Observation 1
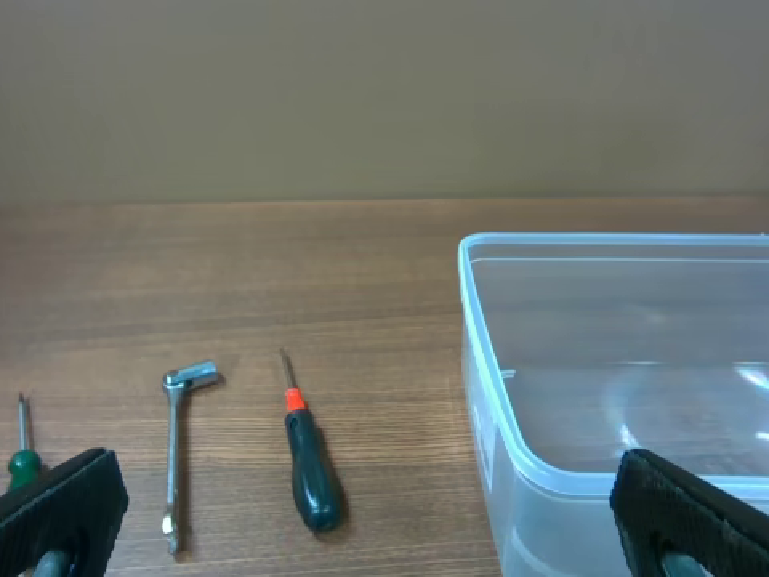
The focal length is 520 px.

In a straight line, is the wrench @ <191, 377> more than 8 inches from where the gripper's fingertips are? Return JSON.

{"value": true}

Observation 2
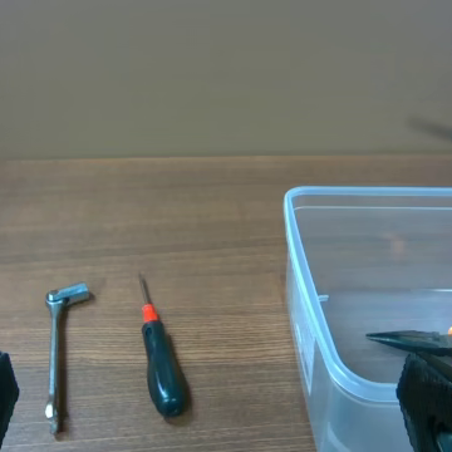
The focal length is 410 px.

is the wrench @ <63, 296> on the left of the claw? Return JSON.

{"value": true}

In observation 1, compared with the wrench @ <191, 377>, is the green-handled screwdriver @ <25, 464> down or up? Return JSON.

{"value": "down"}

